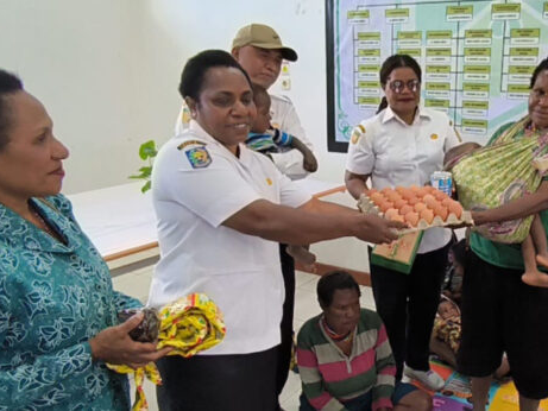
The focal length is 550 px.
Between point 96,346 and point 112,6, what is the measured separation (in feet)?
15.1

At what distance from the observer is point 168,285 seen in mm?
1426

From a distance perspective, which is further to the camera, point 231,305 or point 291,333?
point 291,333

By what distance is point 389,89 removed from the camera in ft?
8.03

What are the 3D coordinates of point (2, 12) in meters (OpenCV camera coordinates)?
(-2.10, -1.50, 4.27)

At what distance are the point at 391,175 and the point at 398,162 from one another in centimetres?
7

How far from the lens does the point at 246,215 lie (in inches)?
51.8

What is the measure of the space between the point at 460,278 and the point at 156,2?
3586 mm

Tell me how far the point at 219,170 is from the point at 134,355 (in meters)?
0.47

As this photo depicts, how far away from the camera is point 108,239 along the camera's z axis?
2856 mm

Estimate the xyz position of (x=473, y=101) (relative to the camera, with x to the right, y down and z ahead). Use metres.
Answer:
(1.28, -0.67, 3.52)

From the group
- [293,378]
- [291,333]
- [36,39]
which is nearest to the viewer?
[291,333]

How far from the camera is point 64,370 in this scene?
1025 mm

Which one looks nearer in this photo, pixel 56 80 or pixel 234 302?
pixel 234 302

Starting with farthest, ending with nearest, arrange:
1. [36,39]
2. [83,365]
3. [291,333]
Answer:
[36,39]
[291,333]
[83,365]

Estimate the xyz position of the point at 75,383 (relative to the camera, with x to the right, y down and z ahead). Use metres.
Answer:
(-0.38, 0.34, 1.05)

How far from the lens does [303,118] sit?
14.2 ft

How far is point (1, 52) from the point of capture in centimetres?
429

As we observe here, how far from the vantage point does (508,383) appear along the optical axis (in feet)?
9.47

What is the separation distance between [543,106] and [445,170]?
1.57 ft

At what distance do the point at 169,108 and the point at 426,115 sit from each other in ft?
10.4

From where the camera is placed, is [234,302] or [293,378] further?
[293,378]

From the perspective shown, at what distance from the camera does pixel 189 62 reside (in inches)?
58.7
